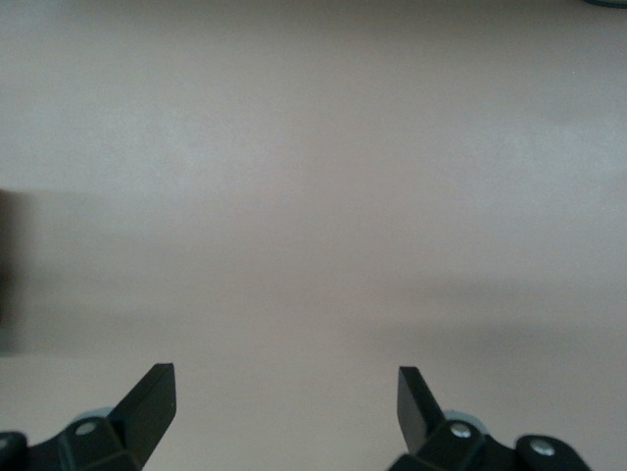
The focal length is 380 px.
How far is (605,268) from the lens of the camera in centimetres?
54.2

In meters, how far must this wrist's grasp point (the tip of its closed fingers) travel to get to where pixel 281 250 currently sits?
0.39

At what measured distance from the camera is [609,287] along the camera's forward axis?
54.4 cm

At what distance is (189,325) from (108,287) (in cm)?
13.6

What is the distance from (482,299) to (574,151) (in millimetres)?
245

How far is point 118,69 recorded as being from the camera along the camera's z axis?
0.54 m

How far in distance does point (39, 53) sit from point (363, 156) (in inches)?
19.27

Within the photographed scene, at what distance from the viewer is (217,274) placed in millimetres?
560

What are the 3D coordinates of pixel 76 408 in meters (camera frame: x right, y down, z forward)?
(-0.372, 0.267, 0.585)

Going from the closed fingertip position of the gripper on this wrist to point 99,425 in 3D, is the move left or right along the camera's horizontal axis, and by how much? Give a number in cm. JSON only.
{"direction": "left", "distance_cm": 5.2}

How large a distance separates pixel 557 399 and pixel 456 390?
0.499ft

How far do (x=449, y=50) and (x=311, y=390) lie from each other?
52.8cm

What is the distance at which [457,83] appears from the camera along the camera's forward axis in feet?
1.73

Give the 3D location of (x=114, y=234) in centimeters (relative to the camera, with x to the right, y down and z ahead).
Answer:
(-30.0, -0.4, 56.0)

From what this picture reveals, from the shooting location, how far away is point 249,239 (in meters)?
0.55

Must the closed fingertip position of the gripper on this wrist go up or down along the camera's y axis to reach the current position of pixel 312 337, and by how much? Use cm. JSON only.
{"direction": "down", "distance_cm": 8.9}

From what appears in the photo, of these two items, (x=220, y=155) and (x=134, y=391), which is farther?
(x=220, y=155)

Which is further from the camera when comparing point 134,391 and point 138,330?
point 138,330

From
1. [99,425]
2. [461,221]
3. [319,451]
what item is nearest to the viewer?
[99,425]

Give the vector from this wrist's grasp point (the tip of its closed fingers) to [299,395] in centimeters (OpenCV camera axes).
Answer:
(-1.4, 18.0, 40.7)

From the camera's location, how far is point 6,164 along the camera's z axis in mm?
556

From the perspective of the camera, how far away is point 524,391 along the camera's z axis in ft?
1.84

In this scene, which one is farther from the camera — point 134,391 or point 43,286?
point 43,286

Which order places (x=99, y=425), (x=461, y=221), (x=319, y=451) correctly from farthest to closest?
(x=319, y=451)
(x=461, y=221)
(x=99, y=425)

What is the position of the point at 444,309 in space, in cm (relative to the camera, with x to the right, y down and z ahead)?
(18.8, 10.6, 55.4)

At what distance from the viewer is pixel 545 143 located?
53.0 cm

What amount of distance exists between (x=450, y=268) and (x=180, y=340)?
414 mm
